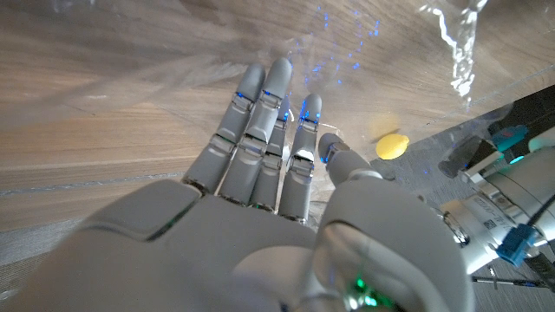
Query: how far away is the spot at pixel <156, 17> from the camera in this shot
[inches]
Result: about 4.1 in
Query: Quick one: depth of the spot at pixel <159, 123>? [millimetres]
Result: about 194 mm
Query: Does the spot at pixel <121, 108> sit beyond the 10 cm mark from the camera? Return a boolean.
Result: true
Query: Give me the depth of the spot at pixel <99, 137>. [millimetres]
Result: about 189 mm
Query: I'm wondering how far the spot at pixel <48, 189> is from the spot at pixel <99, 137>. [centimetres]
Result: about 17.1 cm
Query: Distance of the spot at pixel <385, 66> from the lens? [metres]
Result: about 0.205 m
